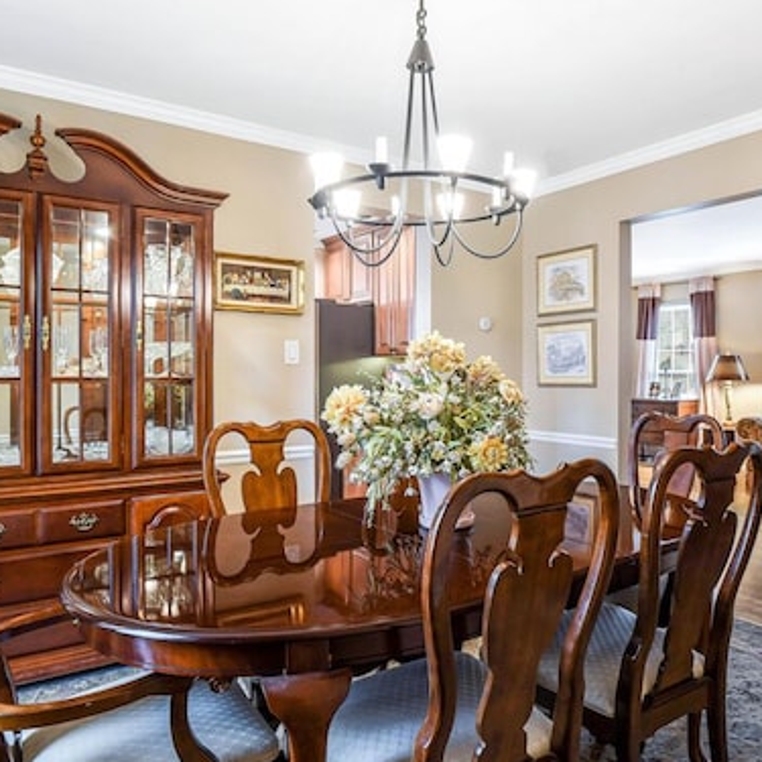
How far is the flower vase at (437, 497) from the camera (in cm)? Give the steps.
Edges: (419, 506), (473, 506)
Real size ≈ 15.5 cm
Apparent size = 473 − 419 = 54 px
Focal length ≈ 670 px
Depth = focal length × real size ÷ apparent size = 670 × 15.5 ÷ 54 = 192.3 cm
